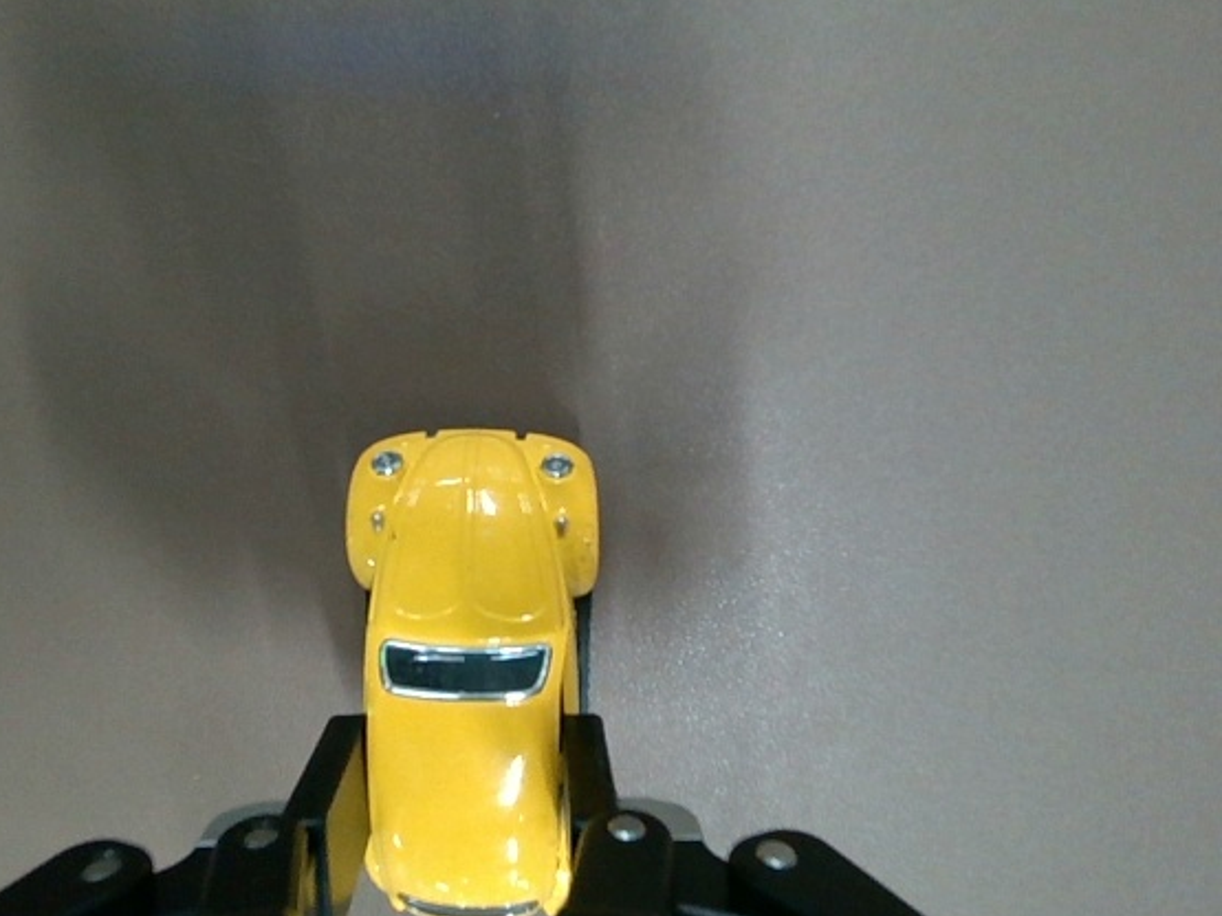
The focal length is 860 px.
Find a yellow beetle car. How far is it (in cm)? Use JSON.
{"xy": [470, 525], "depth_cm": 14.4}
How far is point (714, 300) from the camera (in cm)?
15.6
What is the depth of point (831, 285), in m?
0.15
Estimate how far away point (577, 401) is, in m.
0.16
